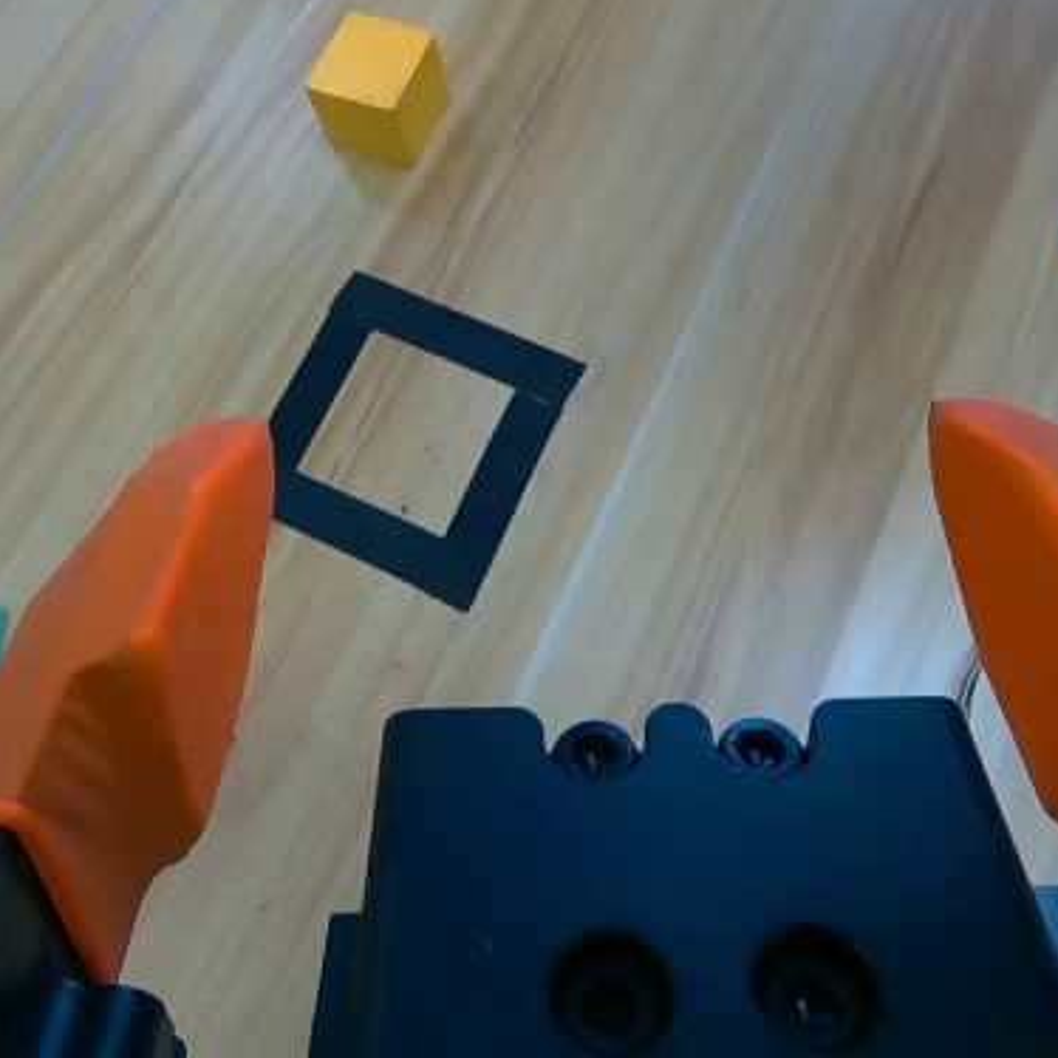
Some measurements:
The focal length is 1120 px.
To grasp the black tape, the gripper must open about 3.9 inches.
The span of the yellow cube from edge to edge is 2.1 inches.
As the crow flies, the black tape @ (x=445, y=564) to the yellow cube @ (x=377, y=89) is 7.2 inches.
